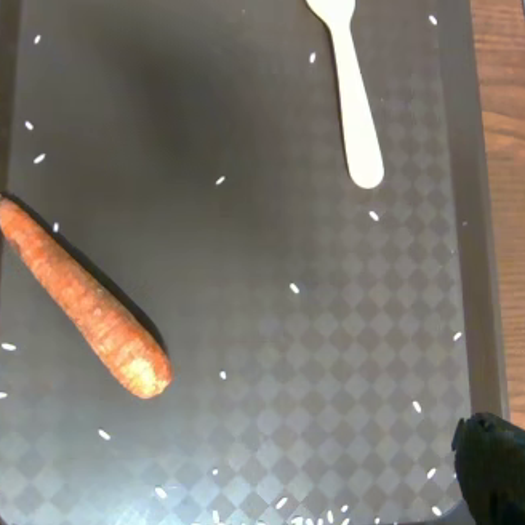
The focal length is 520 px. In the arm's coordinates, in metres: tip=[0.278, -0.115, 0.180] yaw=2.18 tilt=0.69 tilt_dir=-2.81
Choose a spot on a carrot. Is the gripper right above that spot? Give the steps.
Carrot: at (127, 348)
Where the gripper would land: (135, 394)
Error right in the picture: about -0.005 m
Error up in the picture: about 0.022 m
Picture right, in the arm's axes = (cos(yaw), sin(yaw)) = (cos(2.18), sin(2.18)) = (-0.572, 0.820)
Picture up, in the arm's axes = (-sin(yaw), cos(yaw)) = (-0.820, -0.572)
Move = error right * picture right + error up * picture up = -0.005 * (-0.572, 0.820) + 0.022 * (-0.820, -0.572) = (-0.015, -0.017) m
Target = tip + move = (0.278, -0.115) + (-0.015, -0.017) = (0.263, -0.132) m
Length of the move = sqrt((-0.015)^2 + (-0.017)^2) = 0.023 m
Lined up (within 0.02 m)? 0.023 >= 0.02, so no
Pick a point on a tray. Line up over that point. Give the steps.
Tray: at (162, 69)
Where the gripper would land: (135, 394)
Error right in the picture: about 0.011 m
Error up in the picture: about 0.186 m
Picture right, in the arm's axes = (cos(yaw), sin(yaw)) = (cos(2.18), sin(2.18)) = (-0.572, 0.820)
Picture up, in the arm's axes = (-sin(yaw), cos(yaw)) = (-0.820, -0.572)
Move = error right * picture right + error up * picture up = 0.011 * (-0.572, 0.820) + 0.186 * (-0.820, -0.572) = (-0.159, -0.097) m
Target = tip + move = (0.278, -0.115) + (-0.159, -0.097) = (0.119, -0.212) m
Length of the move = sqrt((-0.159)^2 + (-0.097)^2) = 0.186 m
Lined up before the move (within 0.02 m)? 0.186 >= 0.02, so no
